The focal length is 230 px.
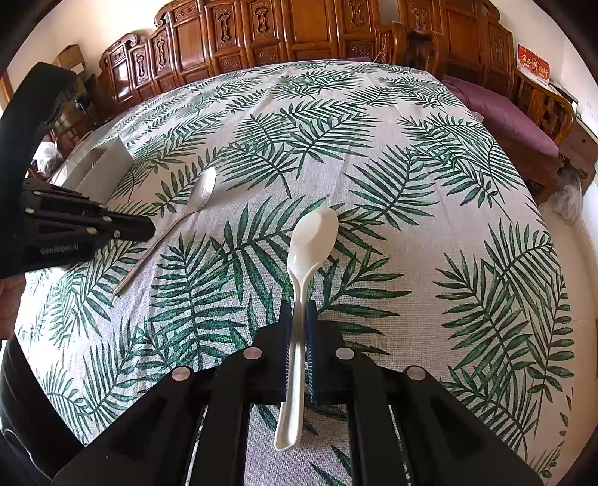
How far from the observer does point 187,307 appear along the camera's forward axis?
0.461 ft

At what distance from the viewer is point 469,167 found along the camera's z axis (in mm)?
180

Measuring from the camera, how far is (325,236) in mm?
142

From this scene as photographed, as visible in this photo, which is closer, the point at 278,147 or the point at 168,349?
the point at 168,349

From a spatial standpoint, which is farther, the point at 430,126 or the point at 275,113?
the point at 275,113

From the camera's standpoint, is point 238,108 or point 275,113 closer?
point 275,113

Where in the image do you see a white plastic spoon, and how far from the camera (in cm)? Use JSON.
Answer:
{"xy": [313, 233], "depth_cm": 14.3}

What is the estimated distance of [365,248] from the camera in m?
0.147

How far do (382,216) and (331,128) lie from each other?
138 millimetres

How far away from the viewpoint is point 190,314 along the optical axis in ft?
0.451

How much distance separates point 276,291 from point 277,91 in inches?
14.04

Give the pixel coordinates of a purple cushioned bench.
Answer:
(504, 116)

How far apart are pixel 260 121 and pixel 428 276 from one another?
26.4cm

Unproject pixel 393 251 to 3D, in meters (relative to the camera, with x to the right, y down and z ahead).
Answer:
(0.064, -0.001, 0.143)

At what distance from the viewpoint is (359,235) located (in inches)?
6.02

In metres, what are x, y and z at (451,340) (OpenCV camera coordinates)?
(0.091, 0.052, 0.107)

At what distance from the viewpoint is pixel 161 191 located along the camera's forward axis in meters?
0.215

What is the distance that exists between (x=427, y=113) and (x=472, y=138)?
7.6 cm

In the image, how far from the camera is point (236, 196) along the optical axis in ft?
0.623
